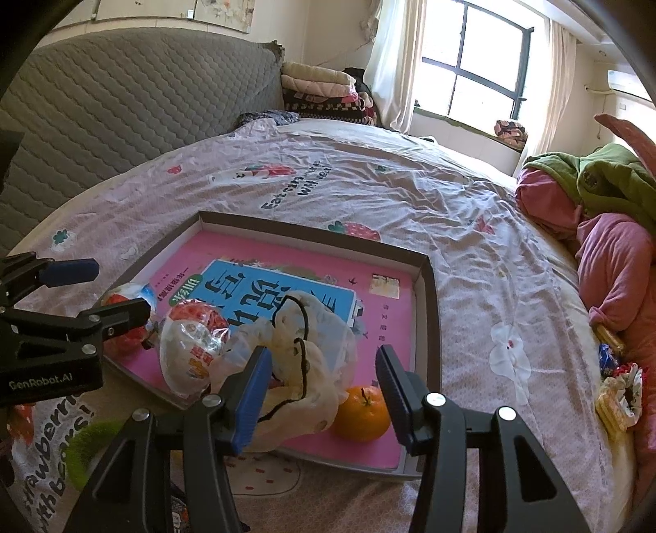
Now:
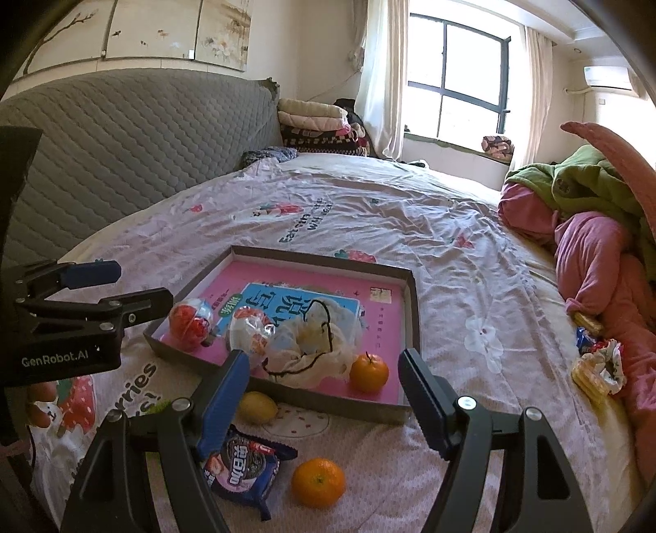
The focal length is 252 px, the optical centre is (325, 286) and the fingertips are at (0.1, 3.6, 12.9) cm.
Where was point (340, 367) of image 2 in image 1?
[316, 422]
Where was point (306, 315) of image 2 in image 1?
[276, 317]
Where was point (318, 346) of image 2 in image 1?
[289, 368]
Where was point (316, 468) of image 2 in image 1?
out of view
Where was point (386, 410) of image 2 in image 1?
[383, 477]
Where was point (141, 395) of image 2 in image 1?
[76, 407]
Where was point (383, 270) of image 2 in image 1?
[390, 251]
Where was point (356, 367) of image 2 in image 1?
[344, 410]
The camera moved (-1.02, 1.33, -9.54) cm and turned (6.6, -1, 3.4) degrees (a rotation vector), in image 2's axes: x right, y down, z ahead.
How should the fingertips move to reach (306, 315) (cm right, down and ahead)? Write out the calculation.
Match in image 1: (276, 317)
Lens distortion: small
Without the rotation = (276, 317) rotated by (-6.6, 1, -3.4) degrees = (282, 350)
Disparity in y = 350 − 315 = 35 px
Pixels from centre = 350 − 286 = 64 px
Depth = (focal length × move down − pixels from centre × move ahead) ÷ disparity = (252 × 1.33 − 64 × (-9.54)) ÷ 35 = (335.16 − (-610.56)) ÷ 35 = 945.72 ÷ 35 = 27.0 cm
Right of the camera = (x − centre x) × depth ÷ focal length = (306 − 325) × 27.0 ÷ 252 = -2.0 cm
Down from the camera = (y − centre y) × depth ÷ focal length = (315 − 286) × 27.0 ÷ 252 = 3.1 cm
From the fingertips = (right, down, depth) − fingertips = (-2.0, 3.1, 27.0) − (0.1, 3.6, 12.9) = (-2.1, -0.5, 14.1) cm
Between the fingers? no
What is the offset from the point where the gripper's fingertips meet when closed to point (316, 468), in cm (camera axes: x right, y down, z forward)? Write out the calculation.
Match in image 1: out of view, so can't triangulate
Depth ≈ 14.5 cm
Right of the camera ≈ -0.6 cm
Down from the camera ≈ 12.9 cm
From the fingertips = (right, down, depth) − fingertips = (-0.6, 12.9, 14.5) − (0.1, 3.6, 12.9) = (-0.7, 9.3, 1.6) cm
Between the fingers? no
